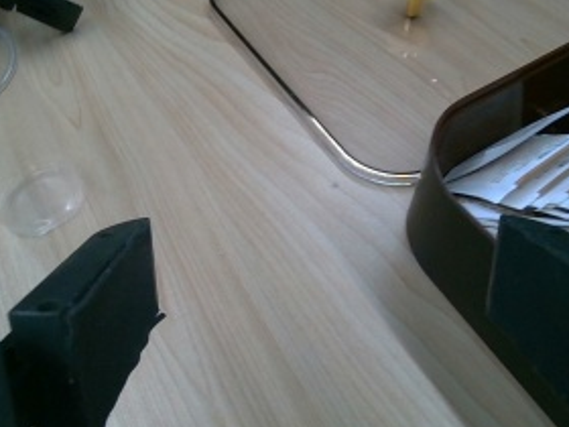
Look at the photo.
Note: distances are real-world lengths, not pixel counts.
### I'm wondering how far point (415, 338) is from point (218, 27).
About 263 mm, straight-line.

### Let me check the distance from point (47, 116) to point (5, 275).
I get 116 mm.

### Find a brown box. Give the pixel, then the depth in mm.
(504, 169), 207 mm

